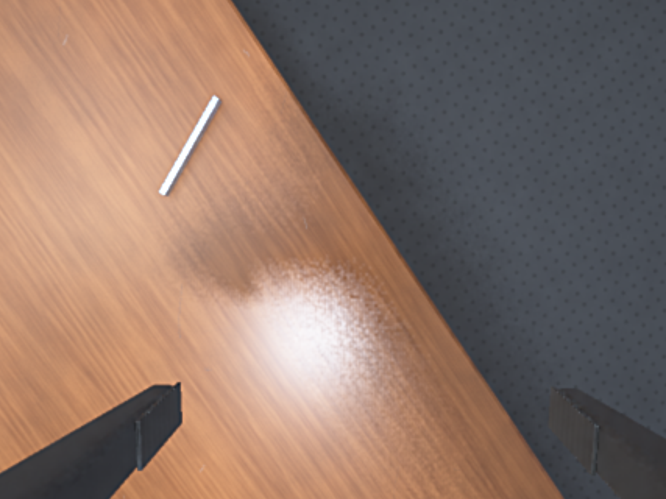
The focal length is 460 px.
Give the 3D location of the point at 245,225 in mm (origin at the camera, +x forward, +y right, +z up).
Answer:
(251, -46, 13)

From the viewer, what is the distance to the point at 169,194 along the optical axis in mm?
249

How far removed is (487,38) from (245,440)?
0.95m

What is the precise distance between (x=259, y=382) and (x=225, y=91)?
15.7 cm

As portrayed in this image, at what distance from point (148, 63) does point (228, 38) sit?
4.3 centimetres

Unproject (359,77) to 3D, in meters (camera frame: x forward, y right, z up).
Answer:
(0.953, 0.055, 0.350)

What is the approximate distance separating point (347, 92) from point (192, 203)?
76.9cm

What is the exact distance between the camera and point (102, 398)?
25.2 centimetres

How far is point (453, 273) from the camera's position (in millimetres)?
951

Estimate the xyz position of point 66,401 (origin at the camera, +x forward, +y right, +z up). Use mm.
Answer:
(253, -143, -82)

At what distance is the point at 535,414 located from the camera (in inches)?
37.40

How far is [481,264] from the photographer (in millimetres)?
951

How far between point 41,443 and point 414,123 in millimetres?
851

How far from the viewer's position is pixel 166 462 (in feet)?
0.83

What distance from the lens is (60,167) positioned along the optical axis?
0.827 ft

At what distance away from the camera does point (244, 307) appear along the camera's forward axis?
251mm

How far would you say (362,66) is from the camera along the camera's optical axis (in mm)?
953
